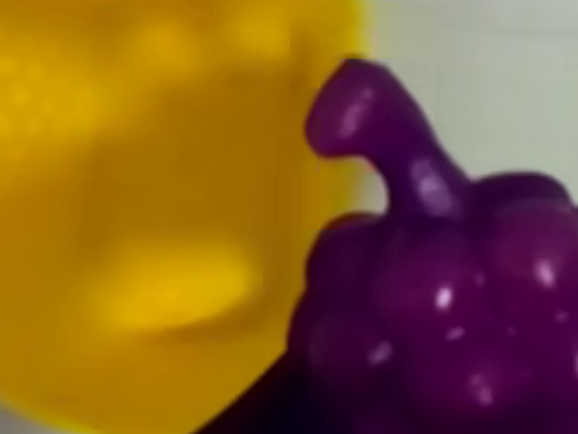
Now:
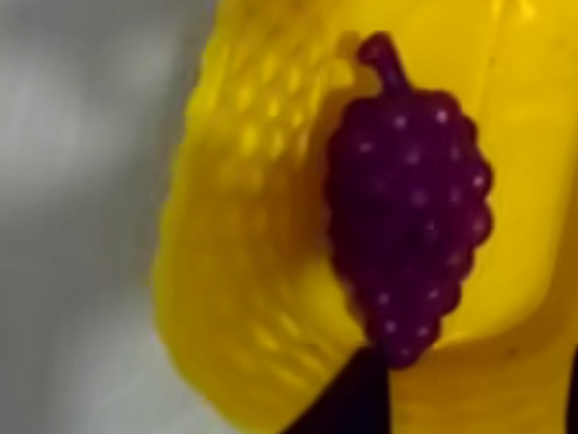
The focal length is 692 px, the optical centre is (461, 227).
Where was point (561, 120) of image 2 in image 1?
[260, 119]
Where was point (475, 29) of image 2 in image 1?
[181, 55]
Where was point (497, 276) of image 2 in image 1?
[226, 262]
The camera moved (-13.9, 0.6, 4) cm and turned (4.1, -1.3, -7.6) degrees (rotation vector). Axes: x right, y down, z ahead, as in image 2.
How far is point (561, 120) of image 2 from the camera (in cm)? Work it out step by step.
Same point in image 1: (260, 119)
Lens distortion: too large to triangulate
Estimated depth ≈ 32.0 cm
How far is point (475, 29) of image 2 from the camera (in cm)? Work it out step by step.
Same point in image 1: (181, 55)
Lens distortion: too large to triangulate
Estimated depth ≈ 31.5 cm
